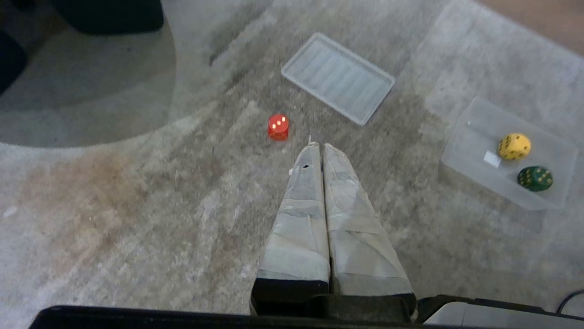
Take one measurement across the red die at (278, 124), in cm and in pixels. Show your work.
True span ≈ 6.1 cm
Edges: (277, 140), (279, 114)
Span in the image = √((279 − 277)² + (140 − 114)²) = 26 px
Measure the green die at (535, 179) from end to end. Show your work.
True span ≈ 6.1 cm
Edges: (535, 166), (535, 191)
Span in the image = 191 − 166 = 25 px
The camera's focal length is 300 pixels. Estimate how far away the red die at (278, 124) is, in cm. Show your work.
Depth = focal length × true span / span in the image = 300 × 6.1 / 26 = 70.4 cm
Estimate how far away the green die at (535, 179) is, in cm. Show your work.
Depth = focal length × true span / span in the image = 300 × 6.1 / 25 = 73.2 cm
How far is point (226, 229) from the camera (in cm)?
66.8
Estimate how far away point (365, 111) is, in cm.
78.5
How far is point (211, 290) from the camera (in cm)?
62.5
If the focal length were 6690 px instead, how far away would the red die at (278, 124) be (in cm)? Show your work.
Depth = focal length × true span / span in the image = 6690 × 6.1 / 26 = 1569.6 cm
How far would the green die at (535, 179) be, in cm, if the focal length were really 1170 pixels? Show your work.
Depth = focal length × true span / span in the image = 1170 × 6.1 / 25 = 285.5 cm
